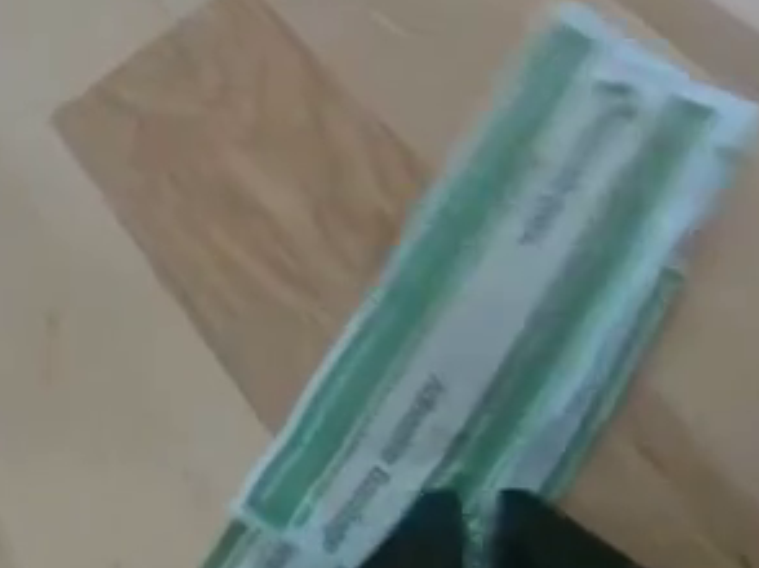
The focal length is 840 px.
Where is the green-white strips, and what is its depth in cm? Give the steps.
Pixel: (476, 357)
Endpoints: (348, 328), (576, 461)
Span in the image = sqrt((576 - 348)**2 + (461 - 328)**2) = 264 px
Physical span ~ 3.9 cm
Distance from the camera = focal length * physical span / span in the image = 840 * 3.9 / 264 = 12.4 cm
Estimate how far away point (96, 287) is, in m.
0.14
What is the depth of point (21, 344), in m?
0.14
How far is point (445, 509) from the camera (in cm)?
9.9
